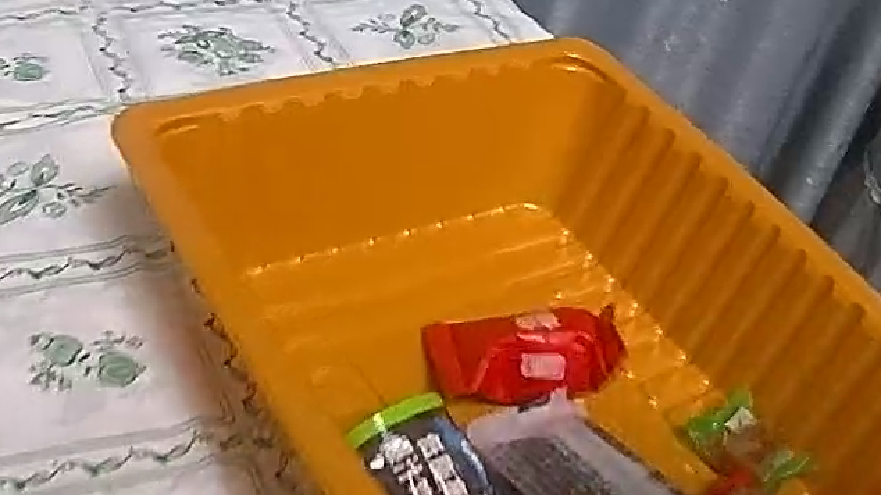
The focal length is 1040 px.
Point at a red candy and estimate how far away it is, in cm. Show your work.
Position in the image: (517, 359)
Endpoints: (431, 369), (622, 344)
Size in pixels = sqrt((622 - 431)^2 + (369 - 344)^2) = 193 px
Real size: about 6.7 cm
Distance = focal length * real size / size in pixels = 1040 * 6.7 / 193 = 36.1 cm
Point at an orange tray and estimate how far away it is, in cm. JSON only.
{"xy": [348, 209], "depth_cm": 39.9}
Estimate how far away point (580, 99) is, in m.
0.43
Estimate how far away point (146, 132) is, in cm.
33.6
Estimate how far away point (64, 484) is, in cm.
30.4
